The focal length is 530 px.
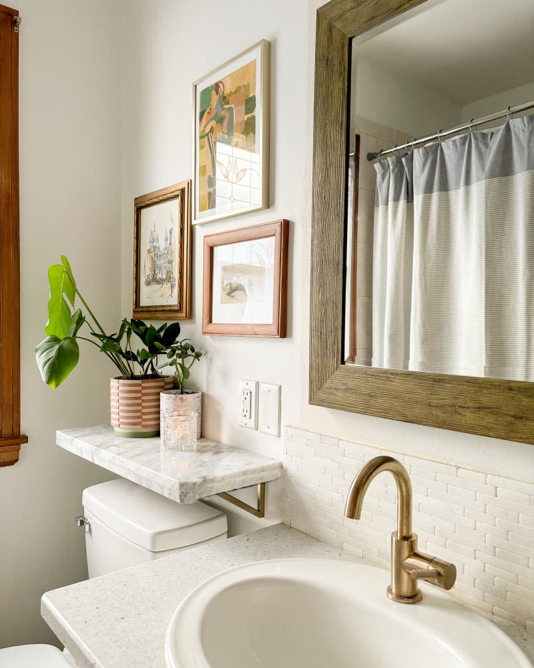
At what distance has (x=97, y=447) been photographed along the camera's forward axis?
4.34 feet

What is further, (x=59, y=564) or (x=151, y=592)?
(x=59, y=564)

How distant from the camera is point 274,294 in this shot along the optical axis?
1176mm

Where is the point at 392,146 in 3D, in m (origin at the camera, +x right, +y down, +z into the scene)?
(0.22, -0.32, 0.92)

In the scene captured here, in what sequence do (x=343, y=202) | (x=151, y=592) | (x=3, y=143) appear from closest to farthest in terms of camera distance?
(x=151, y=592) → (x=343, y=202) → (x=3, y=143)

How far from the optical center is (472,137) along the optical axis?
2.61ft

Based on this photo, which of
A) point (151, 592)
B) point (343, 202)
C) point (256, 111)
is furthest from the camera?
point (256, 111)

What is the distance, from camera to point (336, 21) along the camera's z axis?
39.8 inches

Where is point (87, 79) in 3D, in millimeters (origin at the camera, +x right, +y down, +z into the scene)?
(-595, -843, 1762)

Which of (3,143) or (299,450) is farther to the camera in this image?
(3,143)

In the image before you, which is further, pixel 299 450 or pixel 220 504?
pixel 220 504

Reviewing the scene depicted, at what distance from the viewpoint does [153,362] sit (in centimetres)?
164

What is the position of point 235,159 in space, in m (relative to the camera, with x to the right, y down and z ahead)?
(-0.07, -0.42, 1.28)

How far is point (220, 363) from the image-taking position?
4.48 feet

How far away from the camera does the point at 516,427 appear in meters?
0.74

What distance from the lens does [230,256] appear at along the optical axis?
1.31 metres

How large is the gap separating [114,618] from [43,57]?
5.39ft

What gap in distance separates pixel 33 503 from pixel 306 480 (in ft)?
3.31

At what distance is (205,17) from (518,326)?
3.95 ft

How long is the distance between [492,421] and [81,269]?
1.41m

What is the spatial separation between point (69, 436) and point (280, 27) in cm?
114

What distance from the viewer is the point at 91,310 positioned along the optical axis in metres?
1.78

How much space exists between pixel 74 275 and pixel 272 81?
0.92 metres
